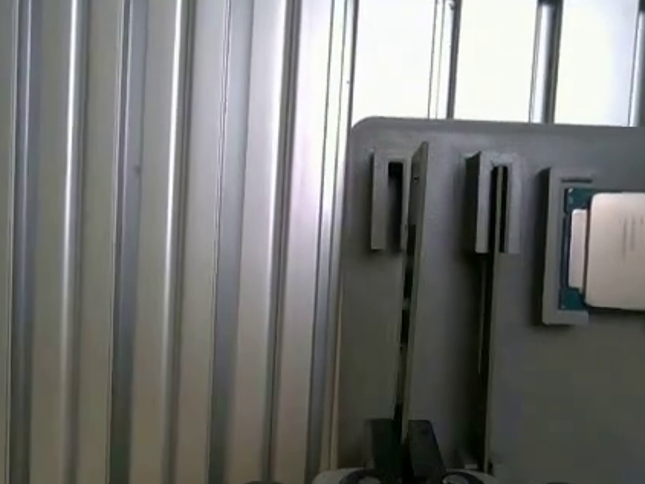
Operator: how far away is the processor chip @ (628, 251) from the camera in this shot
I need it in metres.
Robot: 0.215 m, roughly.
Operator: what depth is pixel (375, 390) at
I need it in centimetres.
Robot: Roughly 23.3 cm from the viewpoint.
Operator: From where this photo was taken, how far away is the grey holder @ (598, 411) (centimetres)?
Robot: Roughly 22.8 cm from the viewpoint.
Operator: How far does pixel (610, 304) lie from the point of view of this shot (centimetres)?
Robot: Pixel (610, 304) sits about 21.6 cm away.
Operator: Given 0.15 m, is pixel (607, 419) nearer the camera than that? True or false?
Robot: False
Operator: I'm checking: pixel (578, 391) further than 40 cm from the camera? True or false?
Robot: False
